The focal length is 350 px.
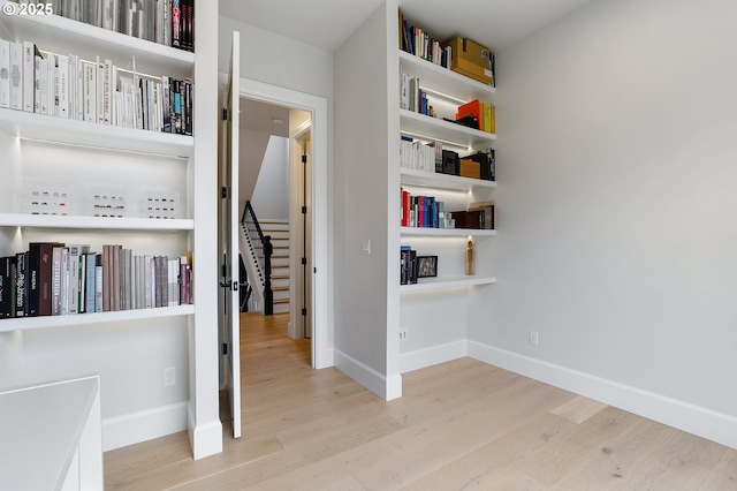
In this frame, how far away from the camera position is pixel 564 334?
2.87 metres

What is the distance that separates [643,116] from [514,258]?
1.41 meters

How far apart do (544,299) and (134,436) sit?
3.10 metres

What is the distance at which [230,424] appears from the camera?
229 cm

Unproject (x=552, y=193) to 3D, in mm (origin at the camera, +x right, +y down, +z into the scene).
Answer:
(1539, -439, 2951)

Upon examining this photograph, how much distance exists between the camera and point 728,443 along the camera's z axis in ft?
6.72

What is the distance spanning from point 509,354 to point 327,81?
3.08m

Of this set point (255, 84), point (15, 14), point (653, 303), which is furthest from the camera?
point (255, 84)

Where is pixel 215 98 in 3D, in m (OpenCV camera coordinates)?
(-0.86, -0.82, 1.98)

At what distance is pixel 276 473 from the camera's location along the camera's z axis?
181 cm

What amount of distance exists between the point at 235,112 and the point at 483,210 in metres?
2.37

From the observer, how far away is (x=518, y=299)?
321cm

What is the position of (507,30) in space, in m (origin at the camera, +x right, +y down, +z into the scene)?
(1.20, -1.86, 3.04)

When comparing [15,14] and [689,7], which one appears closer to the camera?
[15,14]

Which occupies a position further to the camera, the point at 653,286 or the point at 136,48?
the point at 653,286

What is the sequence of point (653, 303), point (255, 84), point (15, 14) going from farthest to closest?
point (255, 84)
point (653, 303)
point (15, 14)

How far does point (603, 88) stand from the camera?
2617mm

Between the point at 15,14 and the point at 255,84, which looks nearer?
the point at 15,14

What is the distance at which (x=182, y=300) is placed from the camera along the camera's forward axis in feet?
6.40

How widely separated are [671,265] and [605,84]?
138cm

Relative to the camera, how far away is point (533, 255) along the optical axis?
122 inches

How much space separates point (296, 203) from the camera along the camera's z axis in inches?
172

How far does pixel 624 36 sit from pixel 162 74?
10.2ft
